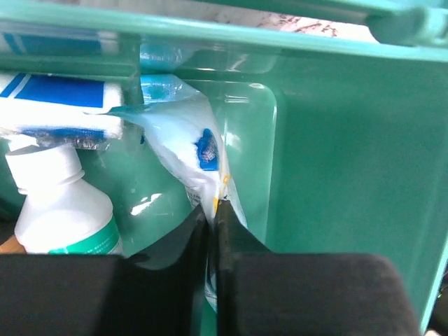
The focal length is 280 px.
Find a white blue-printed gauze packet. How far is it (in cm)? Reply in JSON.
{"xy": [53, 110], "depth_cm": 12.3}
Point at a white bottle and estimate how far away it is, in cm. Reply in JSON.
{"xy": [66, 217], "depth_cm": 13.2}
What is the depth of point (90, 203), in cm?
13.8
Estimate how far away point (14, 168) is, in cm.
12.3
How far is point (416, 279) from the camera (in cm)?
11.2
